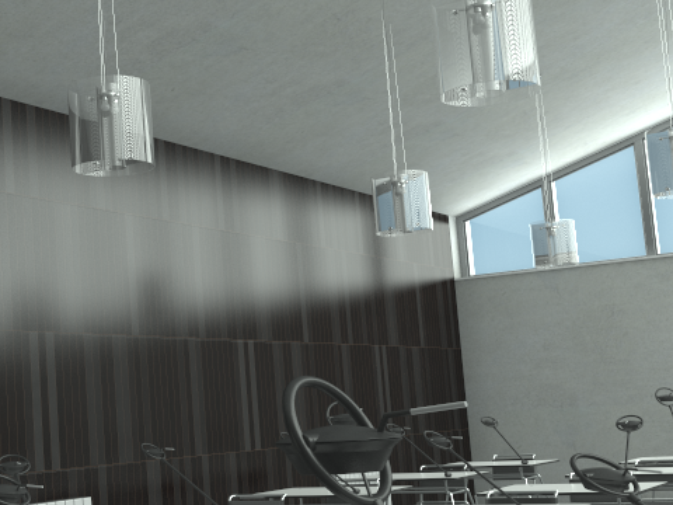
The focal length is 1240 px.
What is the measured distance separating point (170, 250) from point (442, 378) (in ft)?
16.2

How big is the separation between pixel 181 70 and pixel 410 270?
518cm

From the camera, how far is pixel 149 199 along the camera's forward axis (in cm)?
901

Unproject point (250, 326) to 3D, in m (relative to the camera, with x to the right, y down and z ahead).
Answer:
(-0.70, 0.59, 10.01)

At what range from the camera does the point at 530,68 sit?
4.41m

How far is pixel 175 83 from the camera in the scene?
8.45 meters

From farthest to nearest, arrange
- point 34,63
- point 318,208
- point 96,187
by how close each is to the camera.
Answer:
point 318,208
point 96,187
point 34,63

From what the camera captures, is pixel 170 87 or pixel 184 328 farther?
pixel 184 328

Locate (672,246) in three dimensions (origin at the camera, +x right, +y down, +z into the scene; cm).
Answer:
(341, -6, 1318)

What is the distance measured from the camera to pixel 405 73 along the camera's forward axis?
9695 millimetres

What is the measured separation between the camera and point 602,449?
1308cm

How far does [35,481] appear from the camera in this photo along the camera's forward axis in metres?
7.52

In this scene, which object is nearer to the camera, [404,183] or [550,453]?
[404,183]

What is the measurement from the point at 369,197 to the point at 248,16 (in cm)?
463

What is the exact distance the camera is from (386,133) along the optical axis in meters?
10.8

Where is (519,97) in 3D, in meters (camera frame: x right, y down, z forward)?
(0.66, -0.56, 4.64)

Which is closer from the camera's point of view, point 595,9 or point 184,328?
point 184,328

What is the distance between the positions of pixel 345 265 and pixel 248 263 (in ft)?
5.69

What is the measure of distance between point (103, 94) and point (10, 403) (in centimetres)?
294

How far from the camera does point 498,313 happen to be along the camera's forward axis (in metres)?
13.7

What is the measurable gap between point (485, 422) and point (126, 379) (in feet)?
11.2

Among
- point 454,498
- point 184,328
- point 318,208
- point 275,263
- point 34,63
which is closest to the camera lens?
point 34,63

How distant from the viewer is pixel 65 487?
7.76 meters
